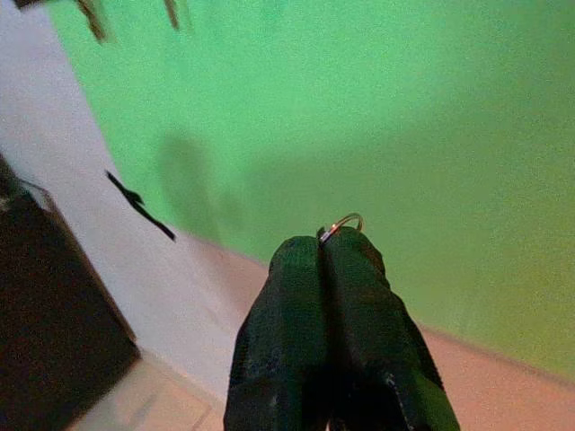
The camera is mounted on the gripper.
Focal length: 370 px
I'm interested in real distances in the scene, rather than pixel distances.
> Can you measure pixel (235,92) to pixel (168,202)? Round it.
About 0.19 metres, straight-line.
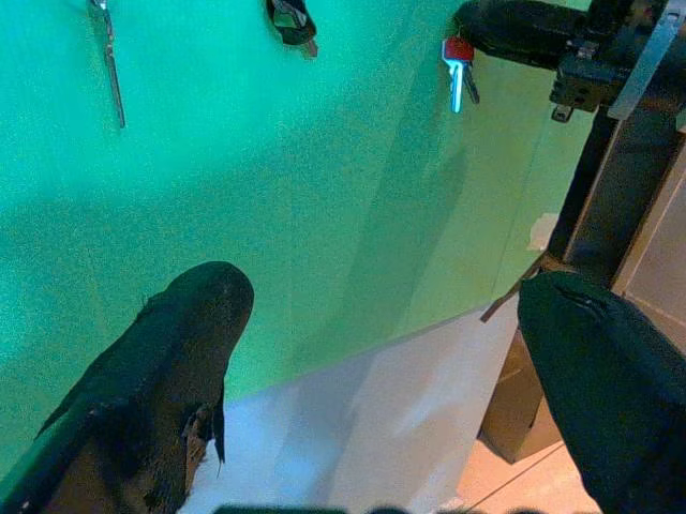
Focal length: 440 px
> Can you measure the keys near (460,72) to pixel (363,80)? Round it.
About 0.07 metres, straight-line.
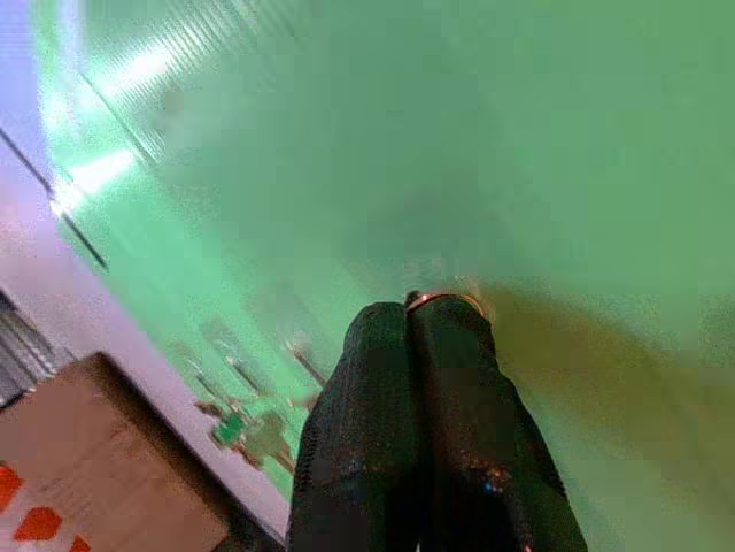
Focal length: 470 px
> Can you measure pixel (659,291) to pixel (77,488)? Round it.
About 0.87 metres, straight-line.
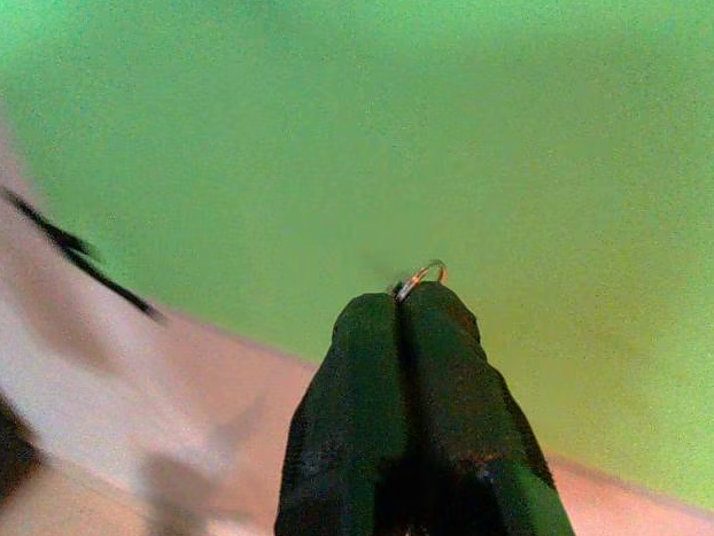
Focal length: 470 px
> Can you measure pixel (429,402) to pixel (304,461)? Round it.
About 0.02 metres, straight-line.
